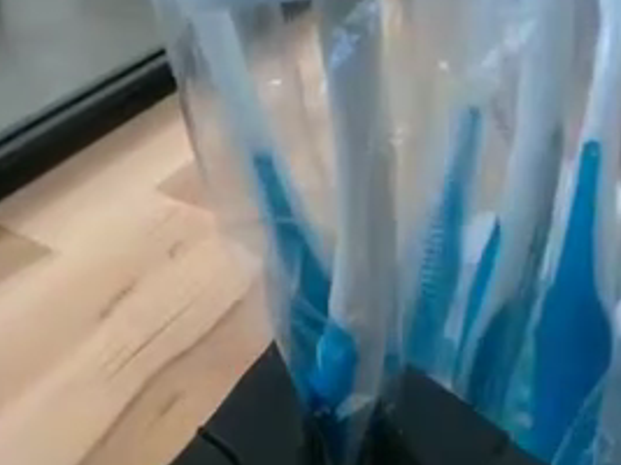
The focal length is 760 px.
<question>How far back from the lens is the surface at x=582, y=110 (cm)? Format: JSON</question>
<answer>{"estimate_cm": 13}</answer>
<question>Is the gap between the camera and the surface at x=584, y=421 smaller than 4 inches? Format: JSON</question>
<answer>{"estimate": false}</answer>
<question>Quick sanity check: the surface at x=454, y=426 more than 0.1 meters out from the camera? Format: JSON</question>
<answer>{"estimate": false}</answer>
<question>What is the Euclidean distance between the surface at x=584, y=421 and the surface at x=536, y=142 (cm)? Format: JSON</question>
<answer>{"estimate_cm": 5}</answer>
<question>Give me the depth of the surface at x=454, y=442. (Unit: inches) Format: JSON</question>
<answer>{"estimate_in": 3}</answer>
